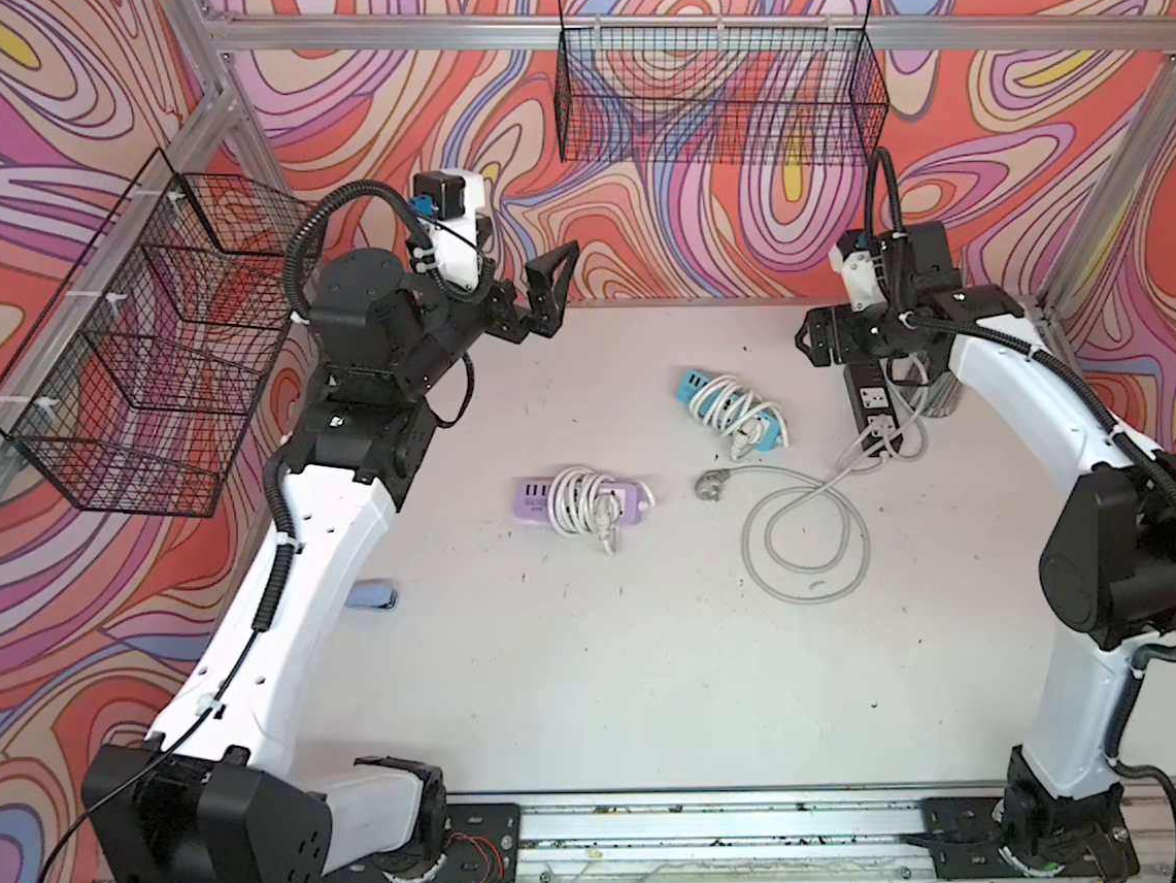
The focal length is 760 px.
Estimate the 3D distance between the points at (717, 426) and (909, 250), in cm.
39.0
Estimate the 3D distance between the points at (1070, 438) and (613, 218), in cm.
75.9
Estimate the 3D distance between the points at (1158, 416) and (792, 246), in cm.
55.9
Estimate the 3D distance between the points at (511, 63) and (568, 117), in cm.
12.6
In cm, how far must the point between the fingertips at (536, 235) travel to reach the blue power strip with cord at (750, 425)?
43.2
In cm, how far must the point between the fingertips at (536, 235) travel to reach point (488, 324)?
11.0
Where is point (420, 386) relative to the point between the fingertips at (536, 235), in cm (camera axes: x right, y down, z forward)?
-7.0, 13.5, -11.2
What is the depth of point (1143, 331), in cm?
103.8
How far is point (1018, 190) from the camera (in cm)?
111.6
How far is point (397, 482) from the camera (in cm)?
52.7
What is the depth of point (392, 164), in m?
1.06
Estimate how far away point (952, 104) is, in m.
1.01
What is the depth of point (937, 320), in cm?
66.3
